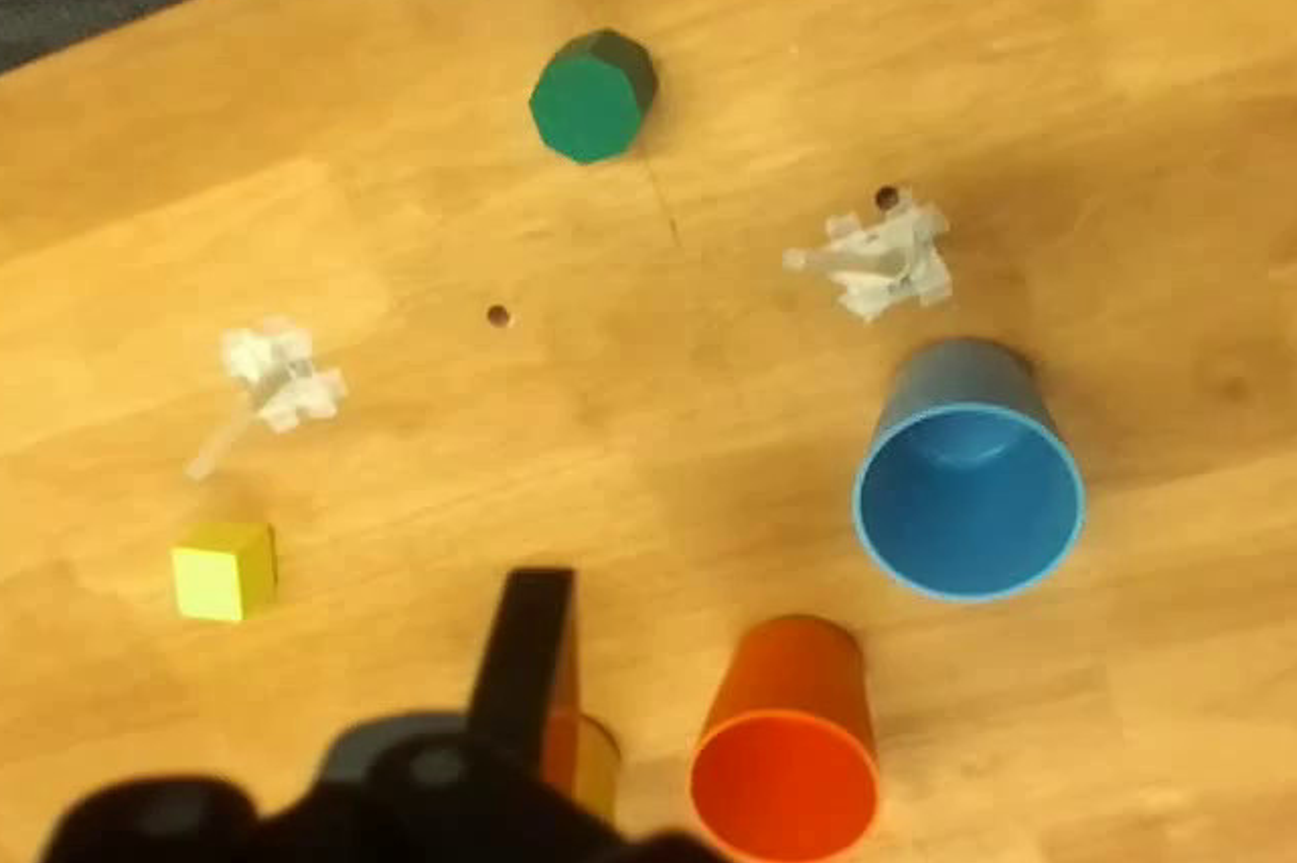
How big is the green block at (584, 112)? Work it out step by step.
Physical size ≈ 4.5 cm
Edge pixels: (563, 155), (622, 37)
Apparent size = √((622 - 563)² + (155 - 37)²) = 132 px
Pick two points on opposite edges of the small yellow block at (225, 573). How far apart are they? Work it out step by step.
Physical size ≈ 4.1 cm
Edge pixels: (175, 573), (274, 573)
Apparent size = 274 - 175 = 99 px
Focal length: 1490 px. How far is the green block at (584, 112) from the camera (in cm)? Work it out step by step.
Depth = focal length · physical size / apparent size = 1490 · 4.5 / 132 = 50.8 cm
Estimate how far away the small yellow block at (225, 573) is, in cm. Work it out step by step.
Depth = focal length · physical size / apparent size = 1490 · 4.1 / 99 = 61.7 cm
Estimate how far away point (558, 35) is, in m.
0.534
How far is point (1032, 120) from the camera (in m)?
0.525
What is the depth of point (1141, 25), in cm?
50.5
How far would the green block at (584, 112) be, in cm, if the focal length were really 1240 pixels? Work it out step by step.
Depth = focal length · physical size / apparent size = 1240 · 4.5 / 132 = 42.3 cm
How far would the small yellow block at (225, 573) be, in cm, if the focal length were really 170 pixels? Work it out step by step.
Depth = focal length · physical size / apparent size = 170 · 4.1 / 99 = 7.0 cm
